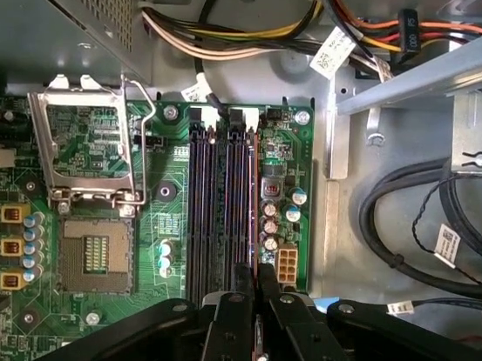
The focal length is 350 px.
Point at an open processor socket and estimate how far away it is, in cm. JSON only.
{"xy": [96, 256], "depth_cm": 19.0}
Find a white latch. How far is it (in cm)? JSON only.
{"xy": [252, 116], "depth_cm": 17.2}
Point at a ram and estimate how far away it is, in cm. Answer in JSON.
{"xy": [254, 206], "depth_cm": 17.7}
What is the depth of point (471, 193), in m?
0.202
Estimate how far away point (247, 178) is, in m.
0.179
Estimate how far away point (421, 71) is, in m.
0.106
